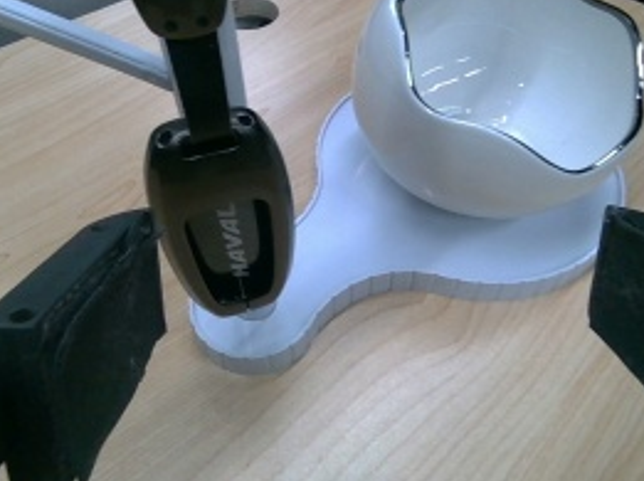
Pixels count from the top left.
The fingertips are 5.2 inches off the tabletop.
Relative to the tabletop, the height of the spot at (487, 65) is 1.9 inches.
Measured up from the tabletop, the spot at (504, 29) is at 2.6 inches.
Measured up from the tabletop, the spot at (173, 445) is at 0.0 inches.
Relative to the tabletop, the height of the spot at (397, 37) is 4.1 inches.
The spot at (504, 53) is 2.1 inches above the tabletop.
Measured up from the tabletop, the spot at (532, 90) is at 1.6 inches.
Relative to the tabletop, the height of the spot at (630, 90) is 2.8 inches.
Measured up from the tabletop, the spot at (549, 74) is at 2.0 inches.
